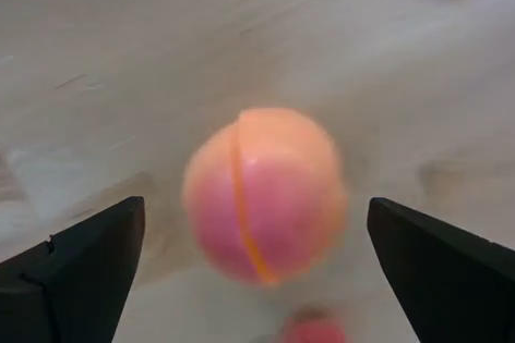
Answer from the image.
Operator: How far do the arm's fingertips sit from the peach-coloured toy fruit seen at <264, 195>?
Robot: 0.9 cm
